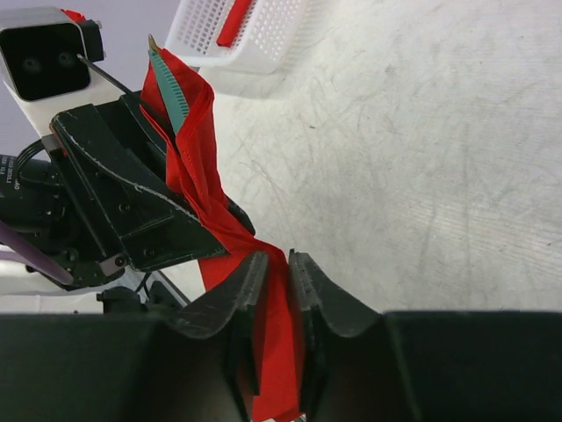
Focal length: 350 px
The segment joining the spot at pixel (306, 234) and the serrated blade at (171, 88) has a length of 13.9 inches.
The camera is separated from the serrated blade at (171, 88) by 5.6 inches.
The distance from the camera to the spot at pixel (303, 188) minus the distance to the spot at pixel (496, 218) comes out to 6.6 inches.
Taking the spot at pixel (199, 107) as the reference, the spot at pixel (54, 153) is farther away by 2.2 inches.
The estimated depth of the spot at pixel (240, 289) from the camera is 3.8 inches.
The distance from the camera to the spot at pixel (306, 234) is 18.7 inches.
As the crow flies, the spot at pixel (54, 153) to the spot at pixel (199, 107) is 4.4 inches.
